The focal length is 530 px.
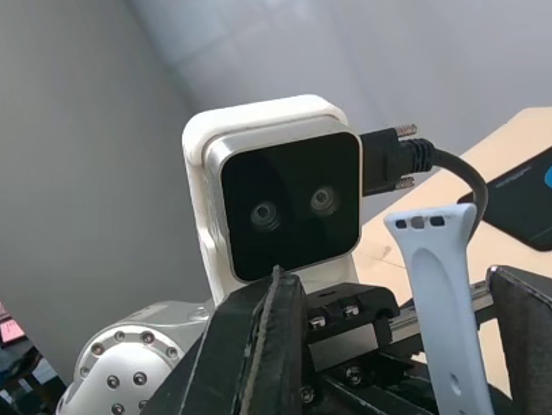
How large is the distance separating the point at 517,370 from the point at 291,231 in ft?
0.266

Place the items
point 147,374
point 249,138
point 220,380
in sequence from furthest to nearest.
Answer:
point 147,374
point 249,138
point 220,380

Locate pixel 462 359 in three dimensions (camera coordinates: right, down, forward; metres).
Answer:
(0.030, 0.025, 0.083)

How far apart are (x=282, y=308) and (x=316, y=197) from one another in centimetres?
7.3

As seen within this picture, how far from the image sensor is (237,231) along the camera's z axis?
0.143 meters

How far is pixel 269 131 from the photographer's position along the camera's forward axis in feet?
0.465

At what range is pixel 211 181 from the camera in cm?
13.9

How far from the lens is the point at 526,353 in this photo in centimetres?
7.4

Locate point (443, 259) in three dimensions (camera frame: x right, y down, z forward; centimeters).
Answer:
(2.9, 0.9, 8.9)

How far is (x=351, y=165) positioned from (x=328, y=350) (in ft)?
0.165

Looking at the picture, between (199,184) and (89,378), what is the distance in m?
0.121

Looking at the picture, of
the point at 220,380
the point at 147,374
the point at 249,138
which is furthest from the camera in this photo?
the point at 147,374

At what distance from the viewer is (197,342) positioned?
74mm

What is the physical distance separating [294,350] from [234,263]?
0.248ft

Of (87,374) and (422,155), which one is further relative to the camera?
(87,374)

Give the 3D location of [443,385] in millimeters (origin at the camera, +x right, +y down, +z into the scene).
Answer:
(29, 31, 88)

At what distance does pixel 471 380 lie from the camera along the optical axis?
0.081m

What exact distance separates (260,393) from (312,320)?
0.076m

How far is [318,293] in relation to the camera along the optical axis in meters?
0.156

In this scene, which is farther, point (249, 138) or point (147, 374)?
point (147, 374)

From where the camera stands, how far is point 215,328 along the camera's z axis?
0.075 m

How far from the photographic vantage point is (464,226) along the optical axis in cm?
8.6
